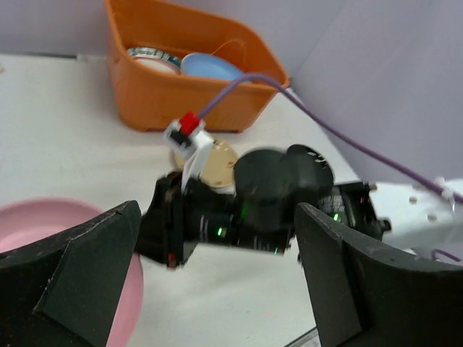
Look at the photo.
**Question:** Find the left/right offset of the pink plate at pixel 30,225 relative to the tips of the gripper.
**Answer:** left by 25.5 cm

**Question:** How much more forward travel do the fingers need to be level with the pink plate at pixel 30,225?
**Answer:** 10.1 cm

